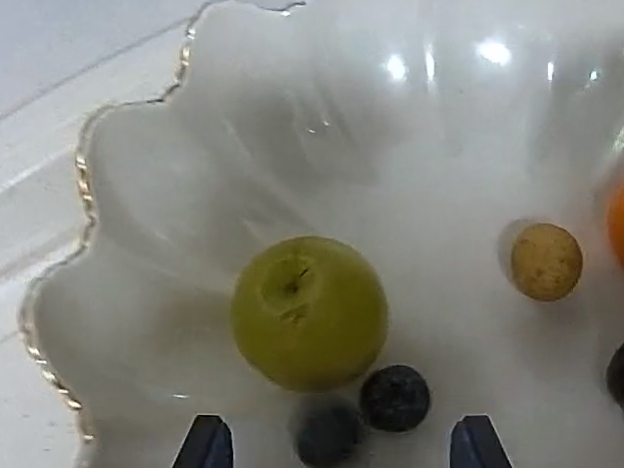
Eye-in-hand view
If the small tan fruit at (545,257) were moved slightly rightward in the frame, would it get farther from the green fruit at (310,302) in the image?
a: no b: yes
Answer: b
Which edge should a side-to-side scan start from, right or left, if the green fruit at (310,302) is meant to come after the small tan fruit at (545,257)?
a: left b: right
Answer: b
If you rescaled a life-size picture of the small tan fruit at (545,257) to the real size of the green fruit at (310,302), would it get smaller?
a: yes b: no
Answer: b
